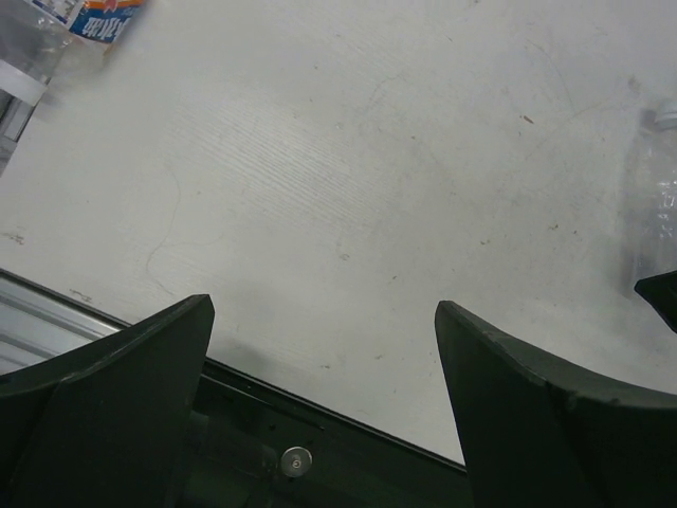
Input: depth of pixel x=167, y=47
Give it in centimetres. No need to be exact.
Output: about 35 cm
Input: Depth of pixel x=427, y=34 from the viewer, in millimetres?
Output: about 391 mm
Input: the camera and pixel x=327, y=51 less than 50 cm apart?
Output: yes
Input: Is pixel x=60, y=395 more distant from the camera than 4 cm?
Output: yes
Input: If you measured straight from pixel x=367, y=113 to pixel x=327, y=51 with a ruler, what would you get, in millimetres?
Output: about 66 mm
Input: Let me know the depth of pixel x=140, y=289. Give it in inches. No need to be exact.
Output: about 14 in
